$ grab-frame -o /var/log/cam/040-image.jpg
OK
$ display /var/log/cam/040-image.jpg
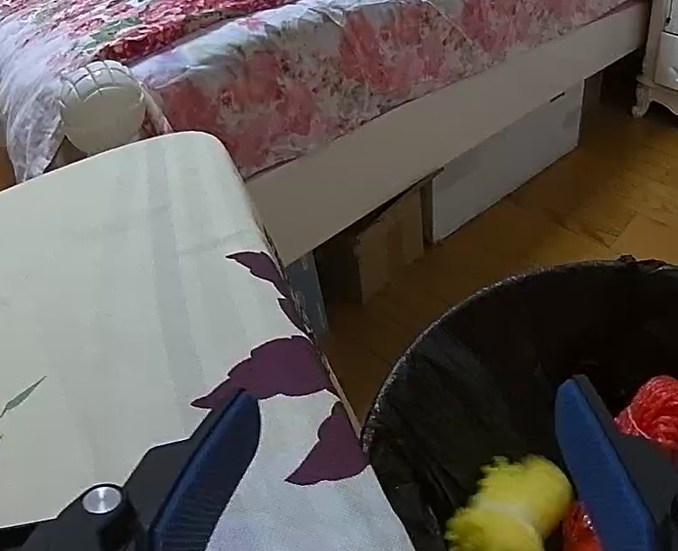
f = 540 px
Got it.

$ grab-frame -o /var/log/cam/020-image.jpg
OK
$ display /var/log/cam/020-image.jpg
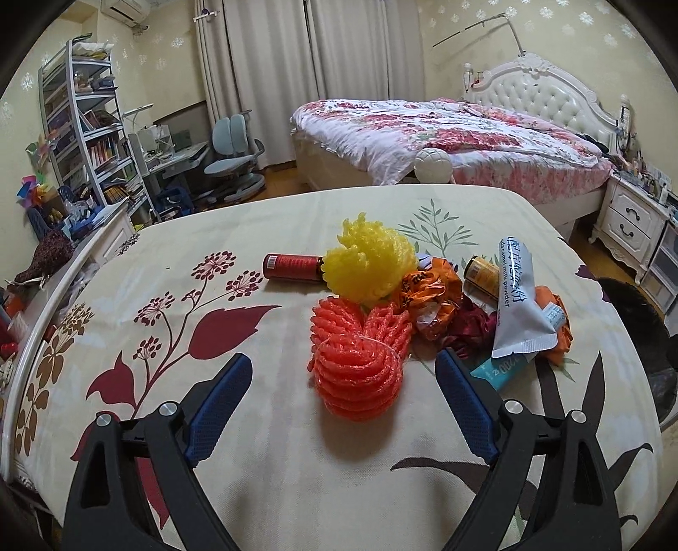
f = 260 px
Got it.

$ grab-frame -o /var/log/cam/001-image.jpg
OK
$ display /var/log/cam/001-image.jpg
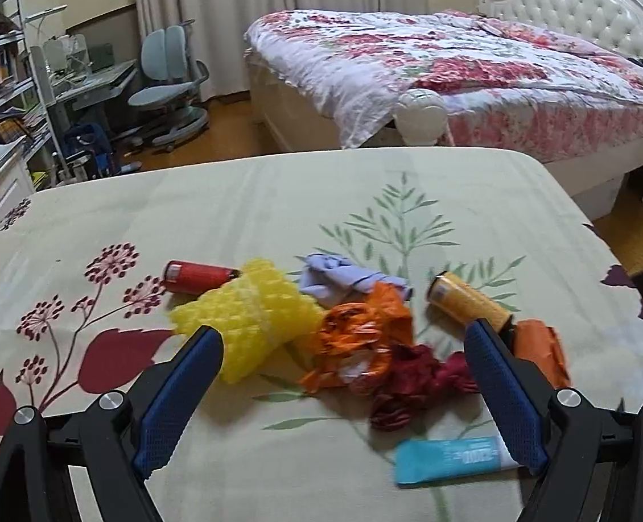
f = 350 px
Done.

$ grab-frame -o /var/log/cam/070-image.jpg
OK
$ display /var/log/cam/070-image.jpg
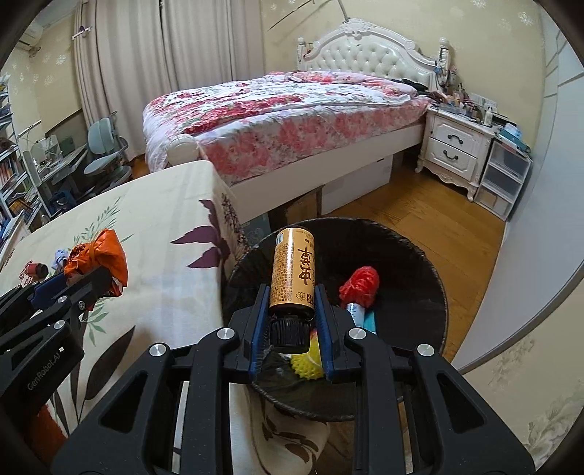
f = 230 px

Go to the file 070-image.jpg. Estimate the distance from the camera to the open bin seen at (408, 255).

Around 28.6 centimetres.

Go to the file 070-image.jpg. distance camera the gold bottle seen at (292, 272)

Around 11.3 centimetres.

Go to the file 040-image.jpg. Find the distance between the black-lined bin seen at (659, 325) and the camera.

Around 29.2 centimetres.

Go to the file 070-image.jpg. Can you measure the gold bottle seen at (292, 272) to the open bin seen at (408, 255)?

Around 23.7 centimetres.

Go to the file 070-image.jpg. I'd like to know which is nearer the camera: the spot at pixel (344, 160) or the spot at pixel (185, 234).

The spot at pixel (185, 234).

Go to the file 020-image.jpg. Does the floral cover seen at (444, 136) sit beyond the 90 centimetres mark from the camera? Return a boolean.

False

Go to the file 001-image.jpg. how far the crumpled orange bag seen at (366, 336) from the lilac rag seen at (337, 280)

Around 5.9 centimetres.

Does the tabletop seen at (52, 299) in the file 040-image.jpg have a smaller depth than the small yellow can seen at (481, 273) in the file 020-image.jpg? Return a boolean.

False

